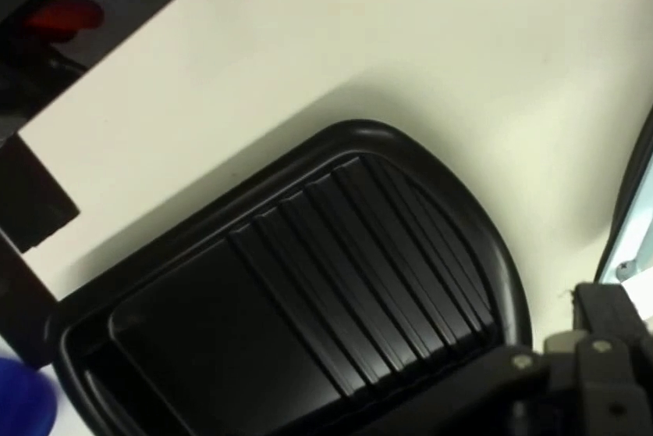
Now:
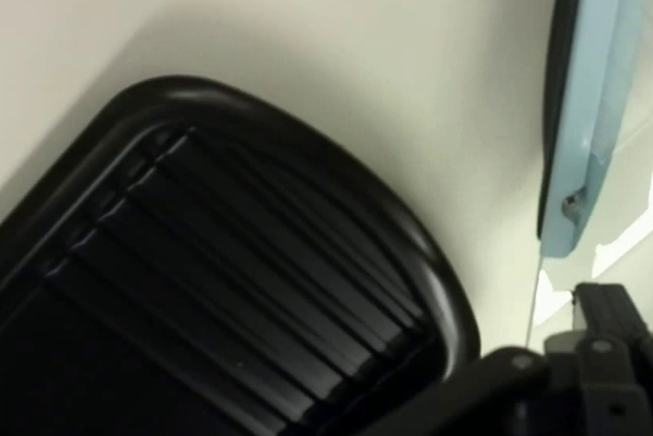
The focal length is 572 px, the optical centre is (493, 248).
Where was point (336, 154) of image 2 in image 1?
[462, 194]
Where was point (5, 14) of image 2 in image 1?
[260, 51]
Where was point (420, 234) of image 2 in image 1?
[506, 262]
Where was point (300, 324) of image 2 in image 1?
[398, 310]
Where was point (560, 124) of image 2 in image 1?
[628, 209]
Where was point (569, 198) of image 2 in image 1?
[622, 265]
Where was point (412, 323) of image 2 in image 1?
[480, 328]
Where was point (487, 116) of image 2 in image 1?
[575, 186]
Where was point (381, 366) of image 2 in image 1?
[448, 356]
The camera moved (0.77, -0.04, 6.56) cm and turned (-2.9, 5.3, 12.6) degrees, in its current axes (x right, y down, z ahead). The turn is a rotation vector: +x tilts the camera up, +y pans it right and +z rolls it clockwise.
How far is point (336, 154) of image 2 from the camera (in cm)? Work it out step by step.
Match in image 1: (462, 194)
Lens distortion: small
Without the rotation = (462, 194) rotated by (2.9, -5.3, -12.6) degrees = (394, 178)
Disparity in x = 394 - 336 = 58 px
Pixels from centre = 394 - 493 = -99 px
Depth = (focal length * move right - pixels from centre * move ahead) / disparity = (572 * 0.77 - (-99) * 6.56) / 58 = (440.44 - (-649.44)) / 58 = 1089.88 / 58 = 18.8 cm
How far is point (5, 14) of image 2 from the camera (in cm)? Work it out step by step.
Match in image 1: (260, 51)
Lens distortion: small
Without the rotation = (260, 51) rotated by (2.9, -5.3, -12.6) degrees = (147, 74)
Disparity in x = 147 - 5 = 142 px
Pixels from centre = 147 - 493 = -346 px
Depth = (focal length * move right - pixels from centre * move ahead) / disparity = (572 * 0.77 - (-346) * 6.56) / 142 = (440.44 - (-2269.76)) / 142 = 2710.2 / 142 = 19.1 cm
